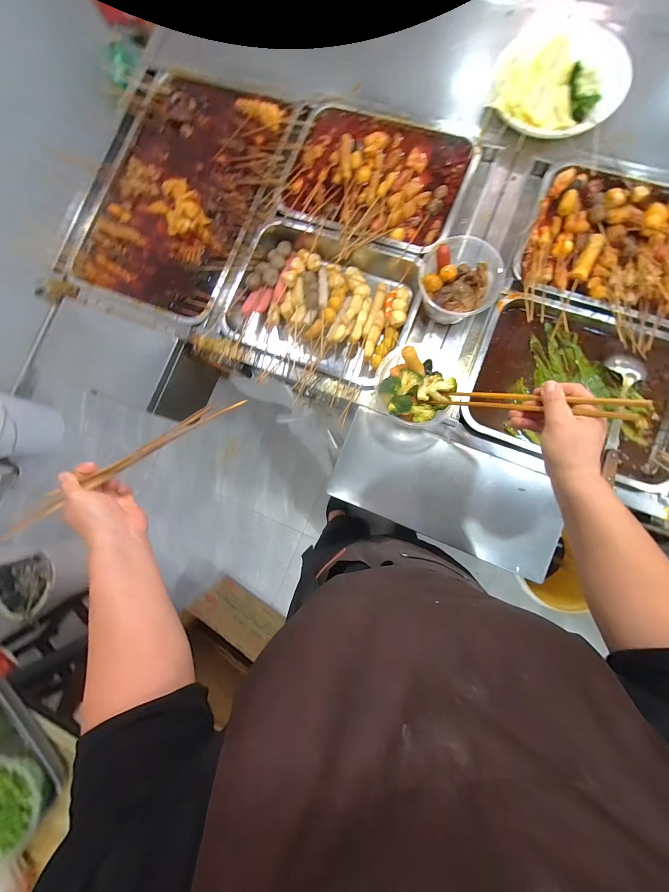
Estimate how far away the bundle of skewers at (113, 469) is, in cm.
48.8
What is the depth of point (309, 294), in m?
0.651
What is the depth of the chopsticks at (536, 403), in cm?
46.0
